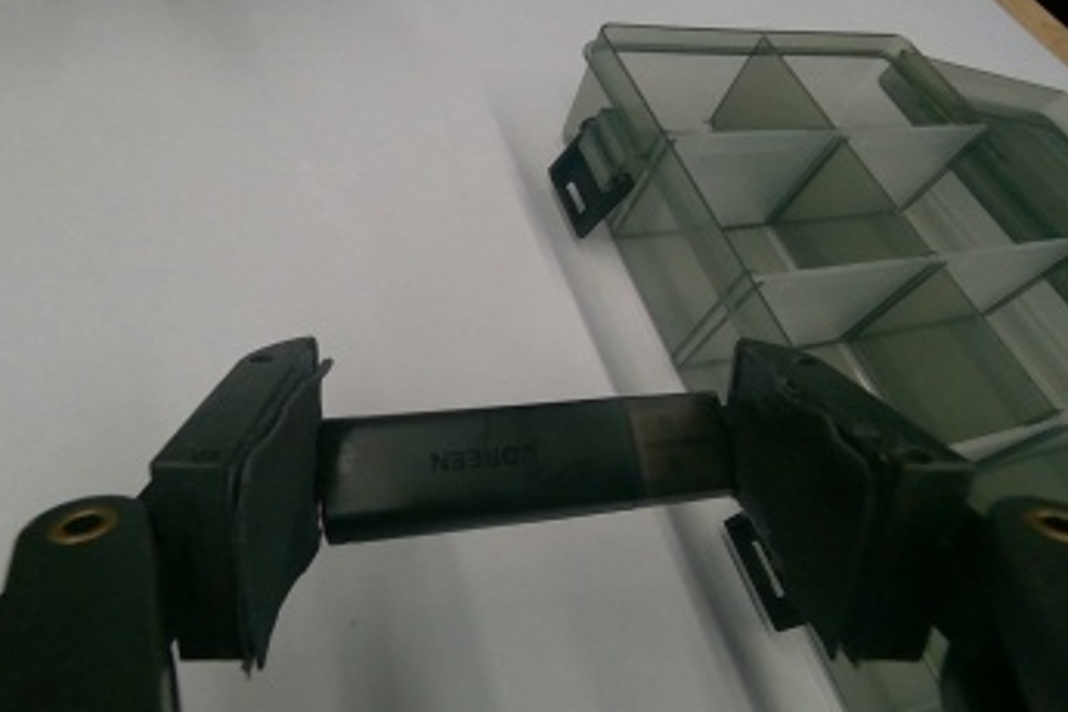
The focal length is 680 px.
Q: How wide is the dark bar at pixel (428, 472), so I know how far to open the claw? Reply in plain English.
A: I'd estimate 14 millimeters.
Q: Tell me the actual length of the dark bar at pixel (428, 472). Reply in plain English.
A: 51 millimeters end to end.
